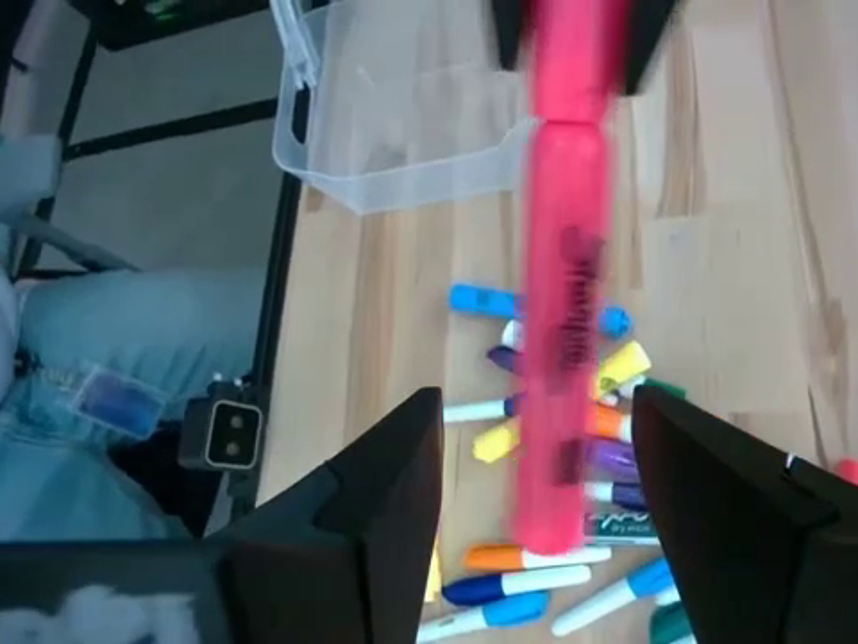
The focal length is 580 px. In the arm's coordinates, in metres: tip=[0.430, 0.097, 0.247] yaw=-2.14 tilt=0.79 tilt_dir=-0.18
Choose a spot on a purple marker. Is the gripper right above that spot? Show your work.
Purple marker: pixel (612, 455)
Going straight down, the gripper lands at: (565, 424)
Gap right in the image ≈ -0.030 m (measured parallel to the ground, though from here the point appears right of the landing spot)
Gap up in the image ≈ 0.022 m (measured parallel to the ground, though from here the point appears below the landing spot)
Image right, in the arm's axes = (cos(yaw), sin(yaw)) = (cos(-2.14), sin(-2.14)) = (-0.539, -0.842)
Image up, in the arm's axes = (-sin(yaw), cos(yaw)) = (0.842, -0.539)
Move = gap right × image right + gap up × image up = -0.030 × (-0.539, -0.842) + 0.022 × (0.842, -0.539) = (0.035, 0.013) m
Target = tip + move = (0.430, 0.097) + (0.035, 0.013) = (0.465, 0.110) m
Length of the move = √(0.035² + 0.013²) = 0.037 m
Lined up (within 0.02 m)? 0.037 ≥ 0.02, so no
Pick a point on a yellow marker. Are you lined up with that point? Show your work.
Yellow marker: pixel (628, 364)
Going straight down, the gripper lands at: (565, 424)
Gap right in the image ≈ -0.014 m (measured parallel to the ground, though from here the point appears right of the landing spot)
Gap up in the image ≈ 0.068 m
Image right, in the arm's axes = (cos(yaw), sin(yaw)) = (cos(-2.14), sin(-2.14)) = (-0.539, -0.842)
Image up, in the arm's axes = (-sin(yaw), cos(yaw)) = (0.842, -0.539)
Move = gap right × image right + gap up × image up = -0.014 × (-0.539, -0.842) + 0.068 × (0.842, -0.539) = (0.065, -0.025) m
Target = tip + move = (0.430, 0.097) + (0.065, -0.025) = (0.495, 0.072) m
Length of the move = √(0.065² + (-0.025)²) = 0.070 m
Lined up (within 0.02 m)? 0.070 ≥ 0.02, so no
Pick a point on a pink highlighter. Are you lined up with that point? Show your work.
Pink highlighter: pixel (580, 25)
Going straight down, the gripper lands at: (565, 424)
Gap right in the image ≈ 0.015 m
Gap up in the image ≈ 0.060 m
Image right, in the arm's axes = (cos(yaw), sin(yaw)) = (cos(-2.14), sin(-2.14)) = (-0.539, -0.842)
Image up, in the arm's axes = (-sin(yaw), cos(yaw)) = (0.842, -0.539)
Move = gap right × image right + gap up × image up = 0.015 × (-0.539, -0.842) + 0.060 × (0.842, -0.539) = (0.042, -0.045) m
Target = tip + move = (0.430, 0.097) + (0.042, -0.045) = (0.472, 0.052) m
Length of the move = √(0.042² + (-0.045)²) = 0.062 m
Lined up (within 0.02 m)? 0.062 ≥ 0.02, so no
